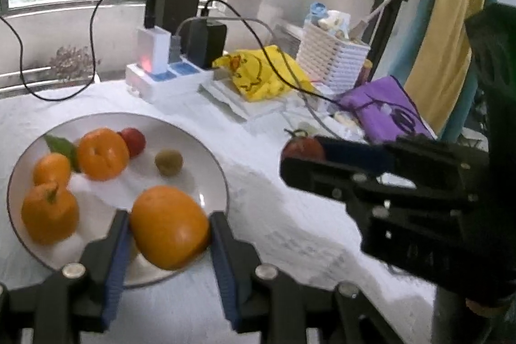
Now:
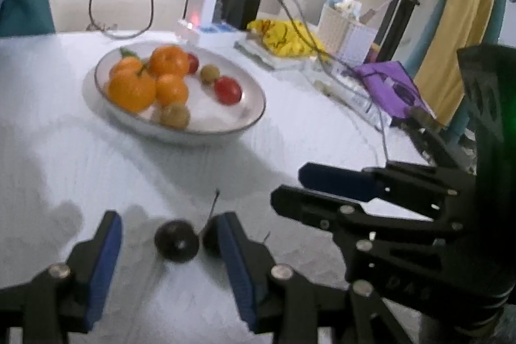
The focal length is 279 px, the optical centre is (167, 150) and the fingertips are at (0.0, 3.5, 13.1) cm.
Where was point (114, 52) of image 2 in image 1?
[40, 141]
